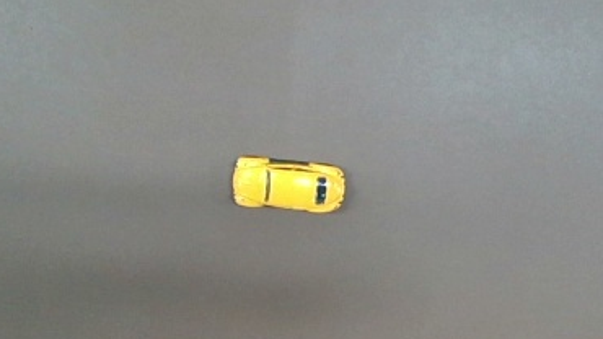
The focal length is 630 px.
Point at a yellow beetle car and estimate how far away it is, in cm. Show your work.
Location: (308, 186)
Edge pixels: (233, 179), (345, 190)
Span in pixels = √((345 - 233)² + (190 - 179)²) = 113 px
True span ≈ 10.3 cm
Distance from the camera = focal length × true span / span in pixels = 630 × 10.3 / 113 = 57.4 cm
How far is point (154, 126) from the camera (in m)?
0.605
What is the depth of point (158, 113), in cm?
60.3
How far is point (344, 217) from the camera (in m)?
0.618
